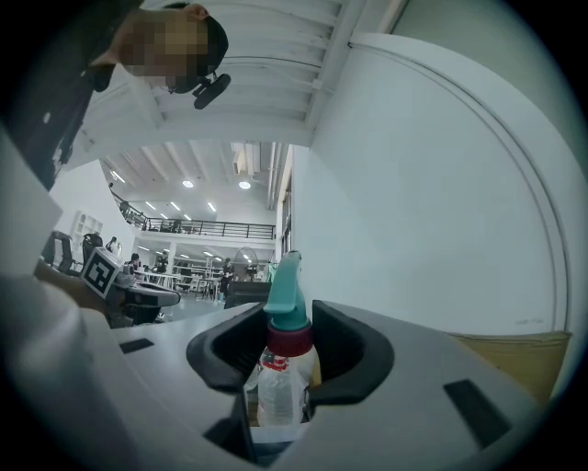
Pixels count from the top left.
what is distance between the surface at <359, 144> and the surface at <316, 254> I get 908 mm.
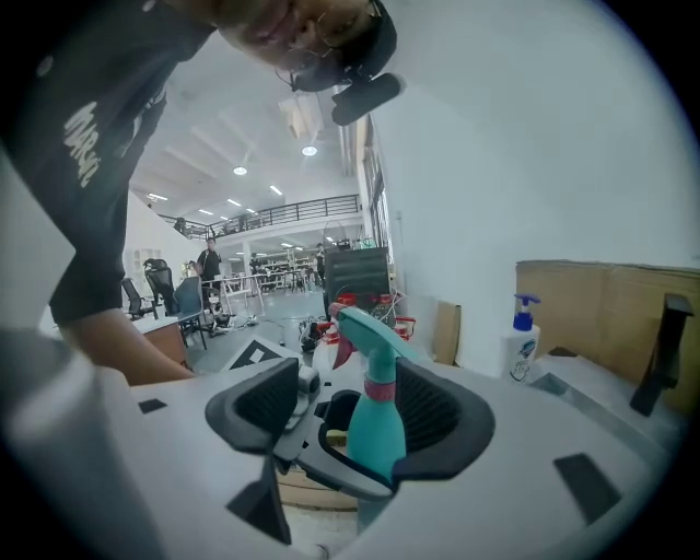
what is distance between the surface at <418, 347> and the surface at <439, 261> I get 565 mm.
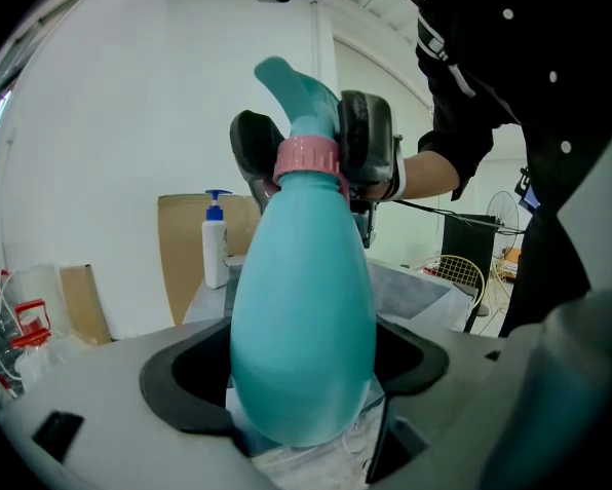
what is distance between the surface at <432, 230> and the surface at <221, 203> I get 2219 mm.
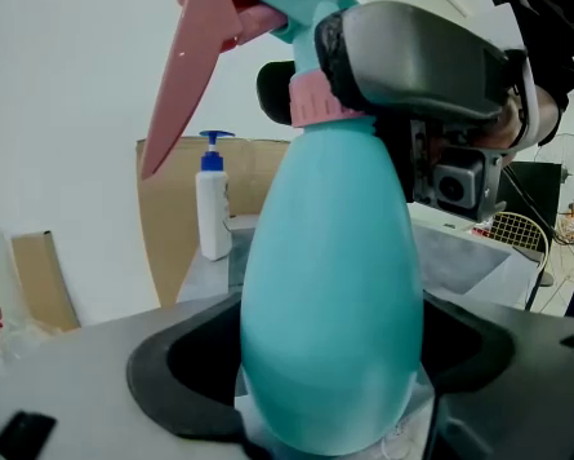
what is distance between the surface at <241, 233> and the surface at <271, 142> I get 276 mm.
